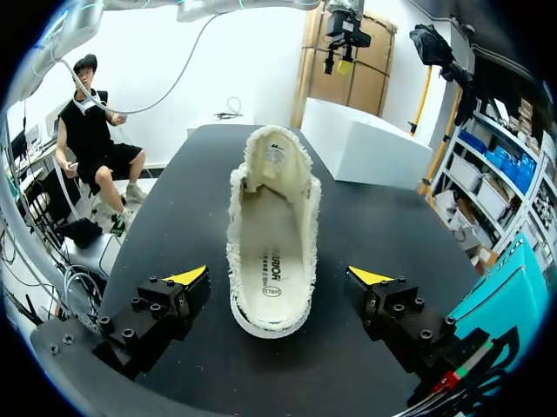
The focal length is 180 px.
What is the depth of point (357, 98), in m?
1.248
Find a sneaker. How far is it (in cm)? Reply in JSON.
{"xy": [271, 234], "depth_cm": 20.6}
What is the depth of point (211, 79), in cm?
114.2
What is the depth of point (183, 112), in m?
1.271
